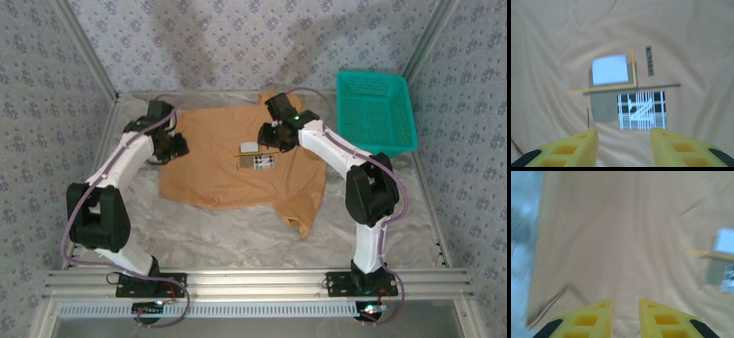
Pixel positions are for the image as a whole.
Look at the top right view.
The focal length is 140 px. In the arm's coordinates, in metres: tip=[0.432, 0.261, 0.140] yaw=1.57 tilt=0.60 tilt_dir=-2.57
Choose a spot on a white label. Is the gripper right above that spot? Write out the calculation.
White label: at (609, 69)
Going straight down, the gripper lands at: (651, 110)
Gap right in the picture ≈ -0.066 m
Gap up in the picture ≈ 0.066 m
Picture right, in the arm's axes = (cos(yaw), sin(yaw)) = (cos(1.57), sin(1.57)) = (0.001, 1.000)
Picture up, in the arm's axes = (-sin(yaw), cos(yaw)) = (-1.000, 0.001)
Move = gap right × picture right + gap up × picture up = -0.066 × (0.001, 1.000) + 0.066 × (-1.000, 0.001) = (-0.066, -0.066) m
Target = tip + move = (0.432, 0.261) + (-0.066, -0.066) = (0.366, 0.195) m
Distance to move = √((-0.066)² + (-0.066)²) = 0.093 m
Lined up (within 0.02 m)? 0.093 ≥ 0.02, so no
